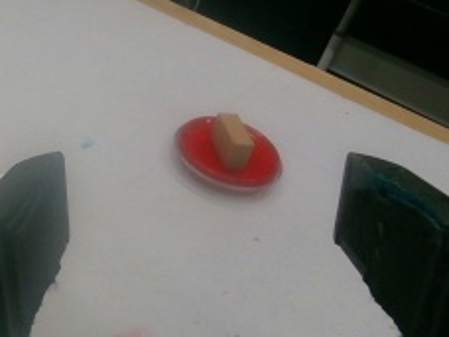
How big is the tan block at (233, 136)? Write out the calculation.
Physical size: about 3.8 cm
Endpoints: (233, 115), (233, 168)
Apparent size = 168 - 115 = 53 px
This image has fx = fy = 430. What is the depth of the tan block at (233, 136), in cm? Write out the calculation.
Distance = focal length * physical size / apparent size = 430 * 3.8 / 53 = 30.8 cm
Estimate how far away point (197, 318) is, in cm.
21.5
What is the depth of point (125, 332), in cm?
20.0
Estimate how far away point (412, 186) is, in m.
0.080
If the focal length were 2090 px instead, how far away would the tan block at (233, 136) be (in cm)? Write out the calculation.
Distance = focal length * physical size / apparent size = 2090 * 3.8 / 53 = 149.8 cm
